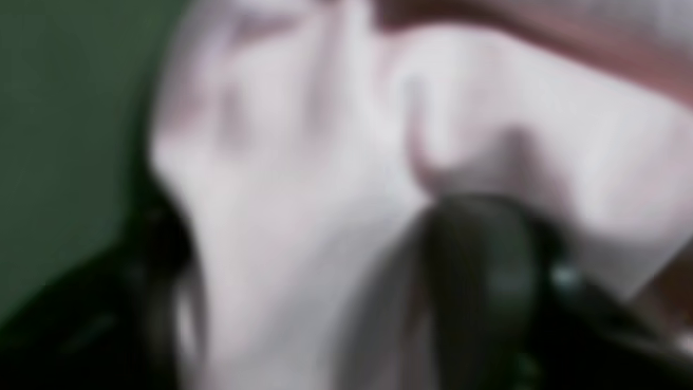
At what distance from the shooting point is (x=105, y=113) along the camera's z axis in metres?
0.099

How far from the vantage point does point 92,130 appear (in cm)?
9.9

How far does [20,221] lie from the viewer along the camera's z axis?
9.4cm

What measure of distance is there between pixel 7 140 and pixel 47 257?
0.020m

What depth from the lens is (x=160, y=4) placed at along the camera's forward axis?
0.102 meters

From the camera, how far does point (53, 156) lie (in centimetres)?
9.6

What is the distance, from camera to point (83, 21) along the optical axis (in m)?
0.096

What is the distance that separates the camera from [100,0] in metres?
0.097

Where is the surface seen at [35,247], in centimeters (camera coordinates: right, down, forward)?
(-5.3, 0.9, 9.6)

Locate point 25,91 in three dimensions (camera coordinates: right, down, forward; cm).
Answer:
(-5.1, -1.6, 9.3)

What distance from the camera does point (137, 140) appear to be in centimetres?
10.1

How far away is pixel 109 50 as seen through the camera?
0.098 meters

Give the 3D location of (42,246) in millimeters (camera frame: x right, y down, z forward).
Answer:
(-52, 9, 96)
